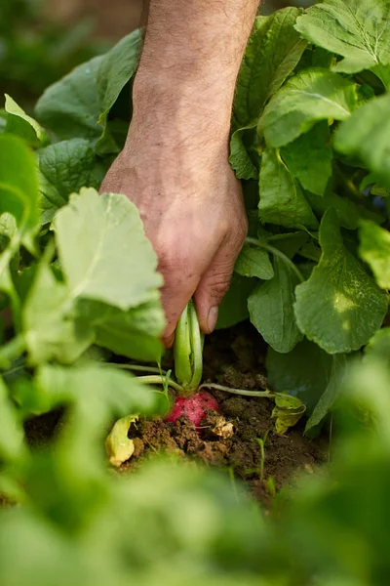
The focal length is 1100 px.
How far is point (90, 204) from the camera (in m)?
0.60
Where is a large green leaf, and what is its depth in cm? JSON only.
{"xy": [96, 285], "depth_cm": 56.5}
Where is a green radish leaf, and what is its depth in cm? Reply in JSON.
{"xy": [262, 78], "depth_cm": 73.7}
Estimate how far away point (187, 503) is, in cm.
46.5
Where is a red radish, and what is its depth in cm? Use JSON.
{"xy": [193, 407], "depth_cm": 69.7}
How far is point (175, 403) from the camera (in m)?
0.70
